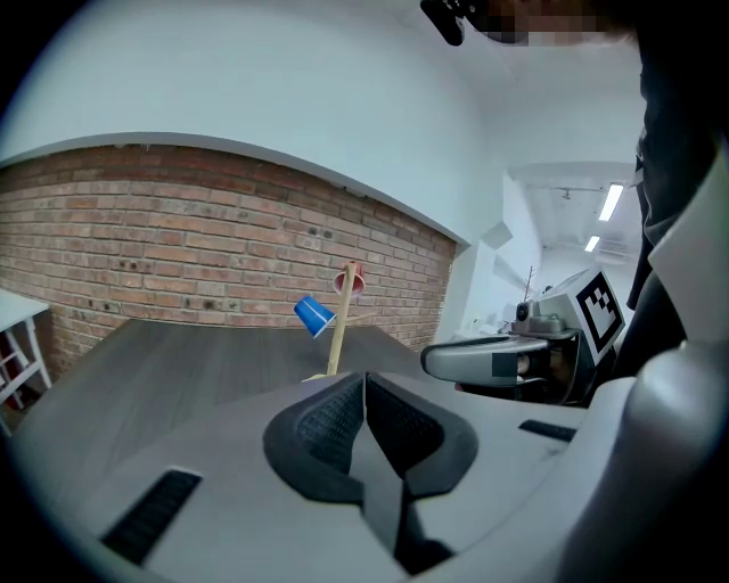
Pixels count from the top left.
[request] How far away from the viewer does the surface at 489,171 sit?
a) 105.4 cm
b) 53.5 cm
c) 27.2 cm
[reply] a)
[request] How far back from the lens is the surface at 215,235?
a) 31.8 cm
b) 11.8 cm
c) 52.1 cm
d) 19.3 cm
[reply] c)
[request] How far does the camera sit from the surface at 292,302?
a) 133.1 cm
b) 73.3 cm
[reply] b)
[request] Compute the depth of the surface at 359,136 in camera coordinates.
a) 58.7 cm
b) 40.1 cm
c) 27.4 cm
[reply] a)
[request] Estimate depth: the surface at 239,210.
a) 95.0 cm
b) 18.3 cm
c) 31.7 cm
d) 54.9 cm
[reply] d)
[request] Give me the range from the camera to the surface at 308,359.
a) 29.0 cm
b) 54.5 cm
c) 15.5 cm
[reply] b)
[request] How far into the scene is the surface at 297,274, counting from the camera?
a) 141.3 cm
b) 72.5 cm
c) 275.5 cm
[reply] b)
